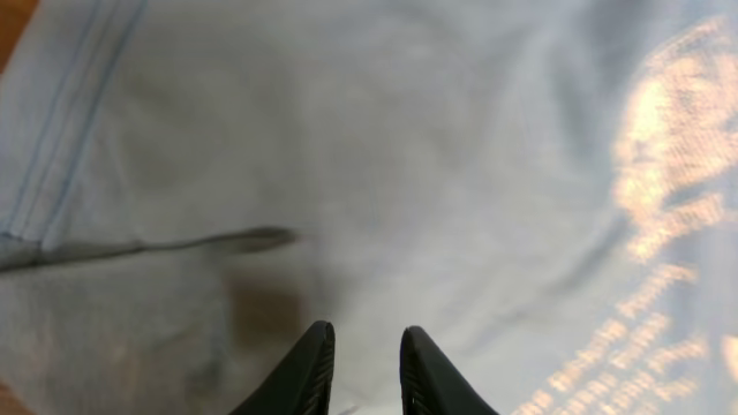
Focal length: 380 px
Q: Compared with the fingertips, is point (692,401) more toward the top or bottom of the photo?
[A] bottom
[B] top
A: [A] bottom
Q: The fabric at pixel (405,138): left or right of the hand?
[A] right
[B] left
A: [A] right
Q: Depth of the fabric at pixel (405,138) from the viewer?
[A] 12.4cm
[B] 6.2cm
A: [A] 12.4cm
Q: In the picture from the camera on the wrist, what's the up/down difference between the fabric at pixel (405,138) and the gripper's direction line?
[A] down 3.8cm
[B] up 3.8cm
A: [B] up 3.8cm
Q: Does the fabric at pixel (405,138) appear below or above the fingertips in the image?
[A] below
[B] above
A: [B] above
